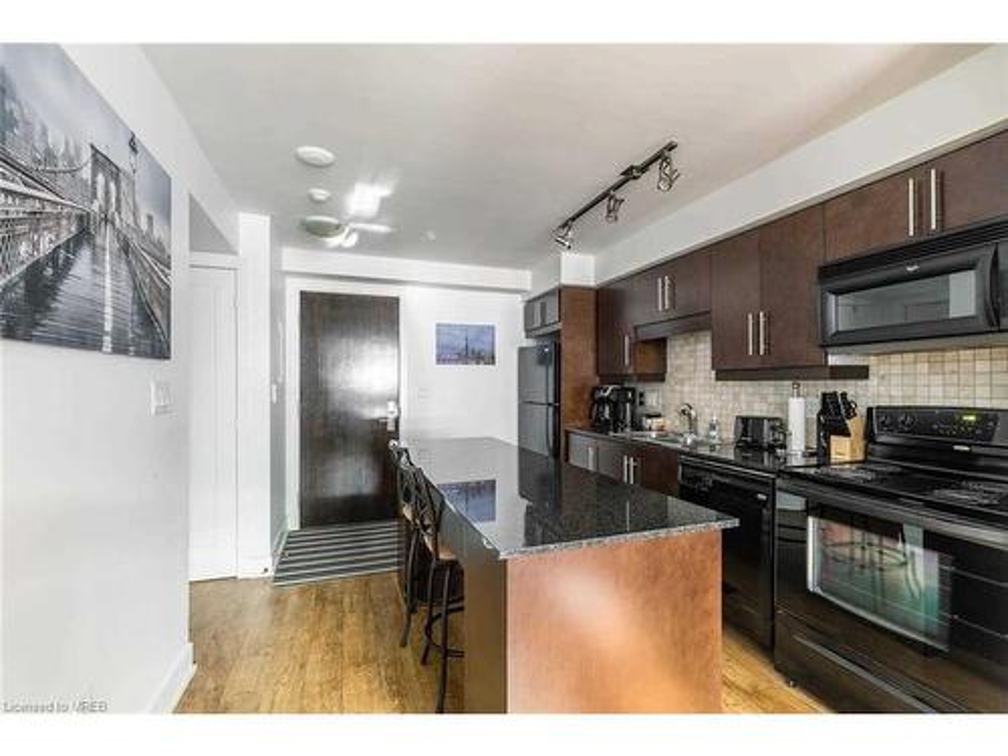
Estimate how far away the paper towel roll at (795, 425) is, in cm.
257.0
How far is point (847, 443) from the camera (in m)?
2.277
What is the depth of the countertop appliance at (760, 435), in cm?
275.2
